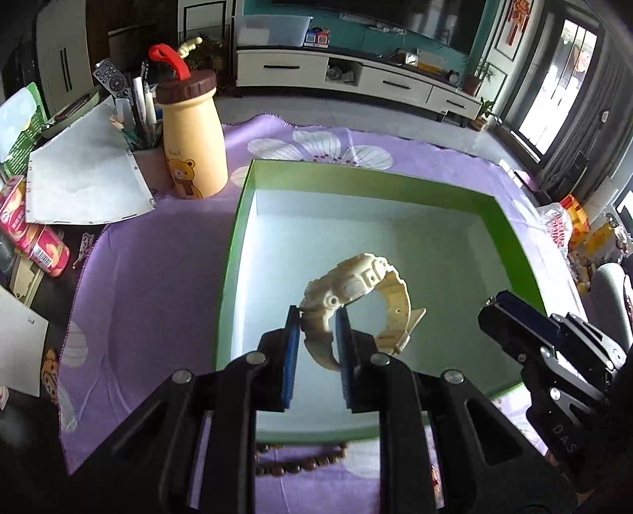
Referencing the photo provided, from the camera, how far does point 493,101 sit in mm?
1653

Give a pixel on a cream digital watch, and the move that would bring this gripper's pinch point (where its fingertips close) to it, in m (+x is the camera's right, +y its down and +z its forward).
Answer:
(358, 293), offset (0.018, -0.016, -0.027)

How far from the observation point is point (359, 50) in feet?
4.56

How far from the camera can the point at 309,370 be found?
17.1 cm

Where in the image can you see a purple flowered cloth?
[150,277]

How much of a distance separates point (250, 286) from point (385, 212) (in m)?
0.16

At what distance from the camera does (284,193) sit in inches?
8.91

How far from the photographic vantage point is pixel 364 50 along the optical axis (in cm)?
139.4

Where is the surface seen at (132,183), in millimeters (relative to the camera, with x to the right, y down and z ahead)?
(-194, -71, 195)

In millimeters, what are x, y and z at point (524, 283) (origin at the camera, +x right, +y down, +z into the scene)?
(213, 34, 180)

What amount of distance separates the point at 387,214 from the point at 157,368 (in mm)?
267

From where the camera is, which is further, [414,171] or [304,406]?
[414,171]

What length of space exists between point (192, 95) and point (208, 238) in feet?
0.46

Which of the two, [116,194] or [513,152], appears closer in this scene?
[116,194]

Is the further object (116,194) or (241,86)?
(241,86)

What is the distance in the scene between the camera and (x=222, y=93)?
4.474 feet

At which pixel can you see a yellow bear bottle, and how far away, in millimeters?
[192,146], 202 millimeters

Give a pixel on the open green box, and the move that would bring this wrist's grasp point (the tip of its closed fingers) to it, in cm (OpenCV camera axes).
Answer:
(234, 253), offset (-5.3, -3.3, 1.9)

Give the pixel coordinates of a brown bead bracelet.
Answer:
(301, 467)

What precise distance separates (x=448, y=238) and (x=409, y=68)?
1773 mm

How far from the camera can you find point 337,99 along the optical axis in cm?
153.6

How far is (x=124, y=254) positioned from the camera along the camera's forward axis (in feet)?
0.65
